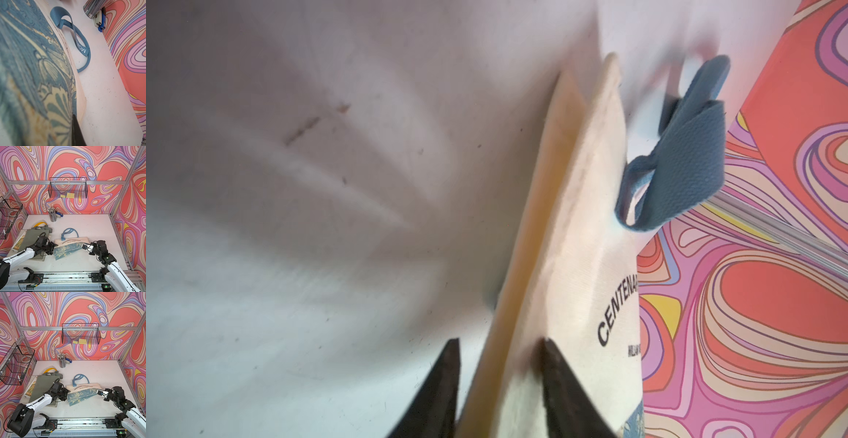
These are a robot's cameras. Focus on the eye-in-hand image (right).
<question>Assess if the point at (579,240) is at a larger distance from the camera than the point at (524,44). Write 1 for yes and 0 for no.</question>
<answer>1</answer>
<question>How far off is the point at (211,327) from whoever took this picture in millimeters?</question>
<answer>72</answer>
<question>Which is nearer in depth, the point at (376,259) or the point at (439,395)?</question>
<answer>point at (439,395)</answer>
